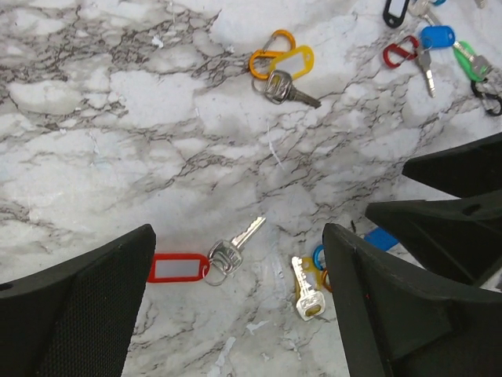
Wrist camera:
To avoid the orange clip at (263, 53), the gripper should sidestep left.
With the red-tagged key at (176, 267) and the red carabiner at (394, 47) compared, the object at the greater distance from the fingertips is the red carabiner.
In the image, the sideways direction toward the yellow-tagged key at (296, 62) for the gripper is right.
